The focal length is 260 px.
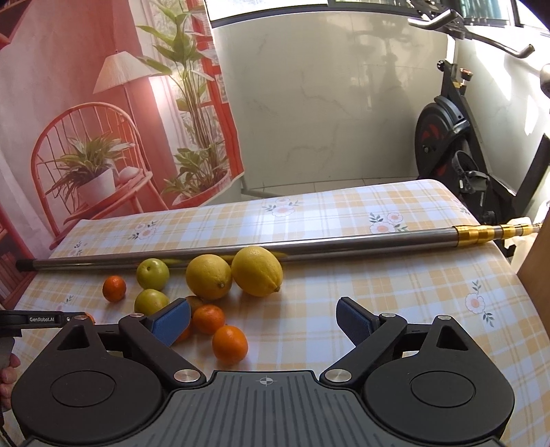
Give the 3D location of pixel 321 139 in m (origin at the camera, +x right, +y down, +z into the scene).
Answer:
(0.316, -0.550, 1.297)

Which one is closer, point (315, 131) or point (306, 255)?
point (306, 255)

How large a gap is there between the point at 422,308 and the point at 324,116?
1228mm

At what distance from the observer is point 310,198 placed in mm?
463

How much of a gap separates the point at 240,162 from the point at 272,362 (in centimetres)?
117.4

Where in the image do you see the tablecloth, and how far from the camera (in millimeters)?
[394, 285], 277 millimeters

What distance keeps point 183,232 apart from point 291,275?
9.02 inches

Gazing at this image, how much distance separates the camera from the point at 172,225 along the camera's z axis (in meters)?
0.476

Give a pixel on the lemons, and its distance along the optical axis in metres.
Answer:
[256, 271], 0.279 metres

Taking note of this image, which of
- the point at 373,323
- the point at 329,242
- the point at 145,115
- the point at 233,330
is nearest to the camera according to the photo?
the point at 373,323

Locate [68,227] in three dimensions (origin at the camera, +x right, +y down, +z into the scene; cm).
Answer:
(-63.2, -4.1, 65.9)

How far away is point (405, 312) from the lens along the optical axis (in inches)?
9.70

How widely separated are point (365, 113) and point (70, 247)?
1414mm

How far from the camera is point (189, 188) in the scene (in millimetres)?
1053

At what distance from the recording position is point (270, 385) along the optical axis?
0.055 metres

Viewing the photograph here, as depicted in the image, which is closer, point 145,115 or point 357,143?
point 145,115

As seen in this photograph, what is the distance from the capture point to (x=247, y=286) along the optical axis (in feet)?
0.946

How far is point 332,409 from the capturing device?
4.6 centimetres

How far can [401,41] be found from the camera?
0.897 meters
